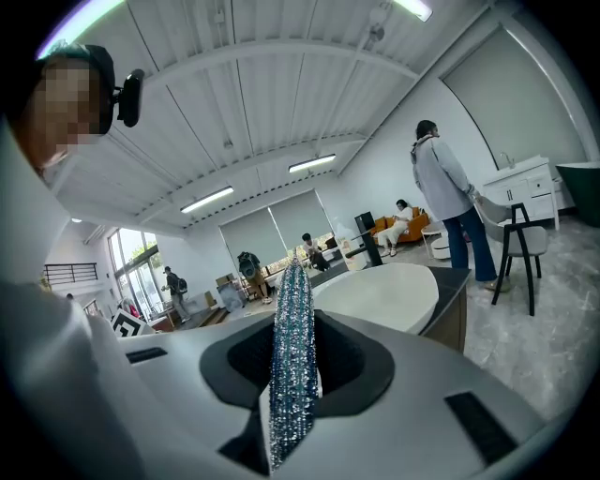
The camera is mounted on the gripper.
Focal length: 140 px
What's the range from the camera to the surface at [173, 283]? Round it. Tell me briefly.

Estimated at 2.7 m.

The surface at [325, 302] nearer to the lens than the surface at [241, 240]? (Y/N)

Y

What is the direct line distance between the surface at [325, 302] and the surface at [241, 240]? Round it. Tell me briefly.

~4.1 m

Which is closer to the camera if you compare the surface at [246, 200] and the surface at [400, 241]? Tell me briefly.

the surface at [400, 241]

